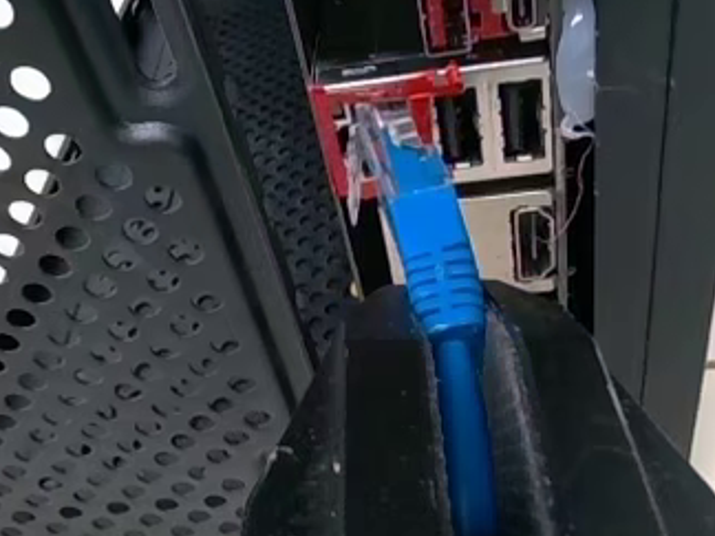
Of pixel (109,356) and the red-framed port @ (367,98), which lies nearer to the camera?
The red-framed port @ (367,98)
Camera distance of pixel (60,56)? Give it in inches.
4.2 in
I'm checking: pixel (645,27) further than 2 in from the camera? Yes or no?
Yes
